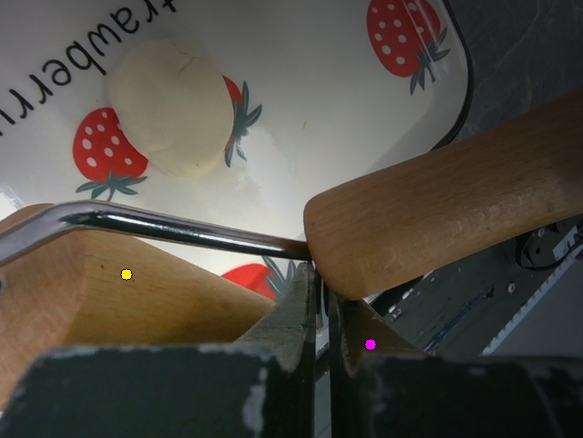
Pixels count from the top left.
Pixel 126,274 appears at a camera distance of 9.0 cm.
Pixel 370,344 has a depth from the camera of 7.8 cm.
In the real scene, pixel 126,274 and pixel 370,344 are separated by 5.4 cm, point to point.
